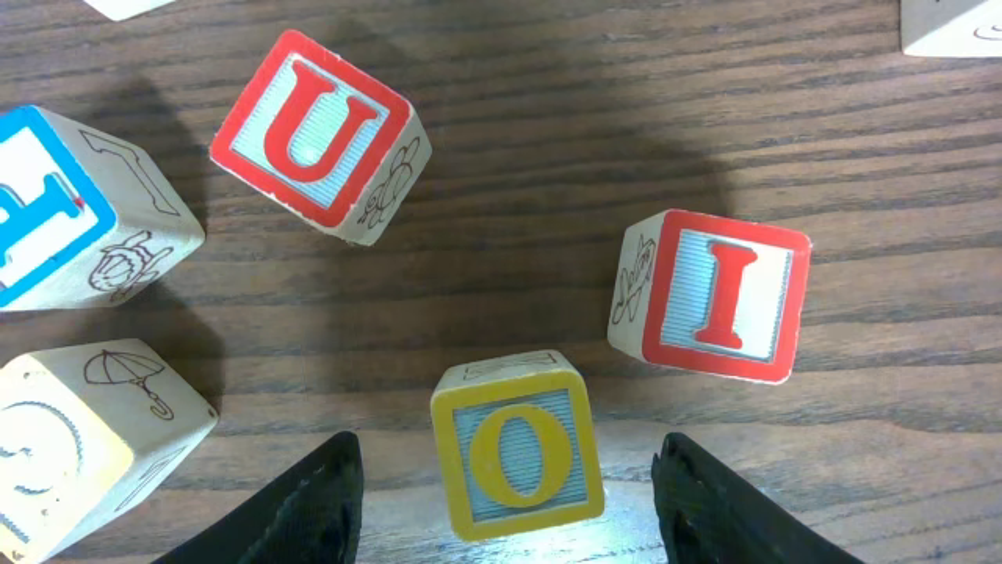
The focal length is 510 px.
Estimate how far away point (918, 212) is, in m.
0.129
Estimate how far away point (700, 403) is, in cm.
12.7
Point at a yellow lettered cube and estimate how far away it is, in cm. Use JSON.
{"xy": [509, 400], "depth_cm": 9.6}
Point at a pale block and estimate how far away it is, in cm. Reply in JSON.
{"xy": [99, 227], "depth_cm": 9.5}
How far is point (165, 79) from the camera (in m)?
0.126
